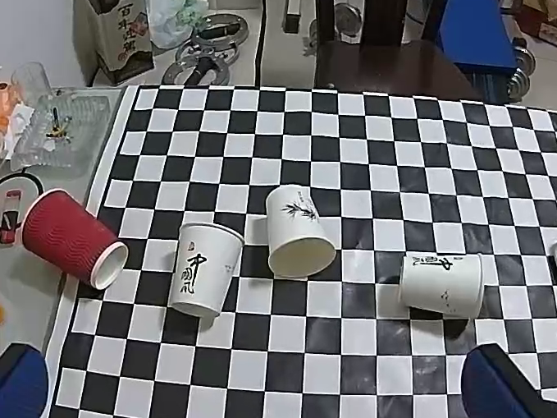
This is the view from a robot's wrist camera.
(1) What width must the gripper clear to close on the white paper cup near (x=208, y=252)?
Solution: approximately 0.061 meters
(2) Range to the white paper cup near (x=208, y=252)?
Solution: approximately 0.516 meters
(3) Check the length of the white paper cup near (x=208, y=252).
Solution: approximately 0.098 meters
